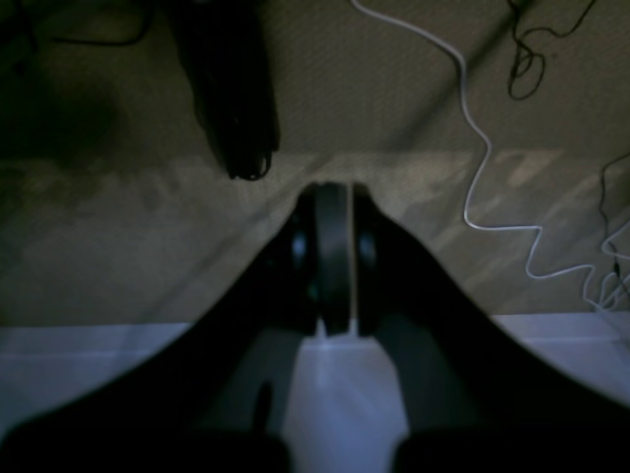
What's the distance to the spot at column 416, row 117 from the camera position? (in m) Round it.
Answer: 0.57
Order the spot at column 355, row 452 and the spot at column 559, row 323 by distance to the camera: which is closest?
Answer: spot at column 355, row 452
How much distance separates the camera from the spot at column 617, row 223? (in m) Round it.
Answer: 0.74
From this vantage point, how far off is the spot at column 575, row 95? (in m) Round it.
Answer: 0.54
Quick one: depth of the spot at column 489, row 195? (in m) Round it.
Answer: 0.68
